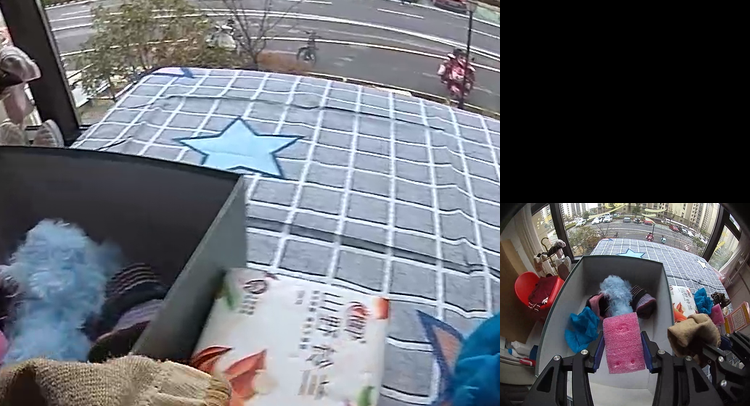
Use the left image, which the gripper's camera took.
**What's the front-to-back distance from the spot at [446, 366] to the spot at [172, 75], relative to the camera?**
15 inches

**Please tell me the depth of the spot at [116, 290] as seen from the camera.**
10 inches

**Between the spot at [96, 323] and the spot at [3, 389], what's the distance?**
6 inches

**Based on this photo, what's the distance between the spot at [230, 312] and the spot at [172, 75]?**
20 inches

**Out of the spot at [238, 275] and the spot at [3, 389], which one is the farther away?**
the spot at [238, 275]

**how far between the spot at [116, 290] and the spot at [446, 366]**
9 inches

